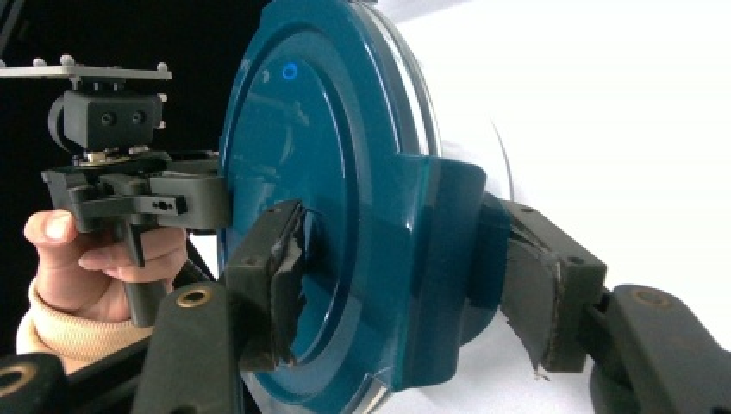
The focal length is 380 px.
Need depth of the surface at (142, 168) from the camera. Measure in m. 0.231
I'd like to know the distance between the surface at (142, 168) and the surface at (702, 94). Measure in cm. 26.9
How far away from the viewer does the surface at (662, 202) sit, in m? 0.114
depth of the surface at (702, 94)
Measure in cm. 11.5
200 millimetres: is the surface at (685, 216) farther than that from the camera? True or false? False.
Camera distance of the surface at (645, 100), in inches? 5.0
